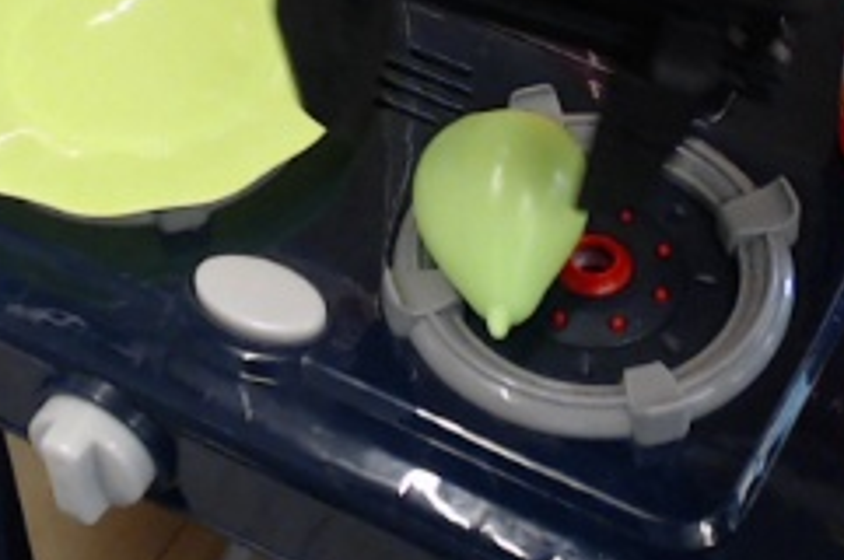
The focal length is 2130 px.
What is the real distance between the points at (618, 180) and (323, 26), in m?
0.061
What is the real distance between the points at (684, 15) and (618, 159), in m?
0.036
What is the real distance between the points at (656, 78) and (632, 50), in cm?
0.7
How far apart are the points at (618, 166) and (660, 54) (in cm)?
3.3
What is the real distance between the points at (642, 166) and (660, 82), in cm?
2.7
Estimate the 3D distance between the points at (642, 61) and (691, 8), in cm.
1.2
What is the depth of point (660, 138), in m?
0.374
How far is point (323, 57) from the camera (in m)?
0.382
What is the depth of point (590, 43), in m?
0.374
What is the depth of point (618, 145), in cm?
37.9
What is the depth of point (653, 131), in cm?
37.3
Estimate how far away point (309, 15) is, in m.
0.373
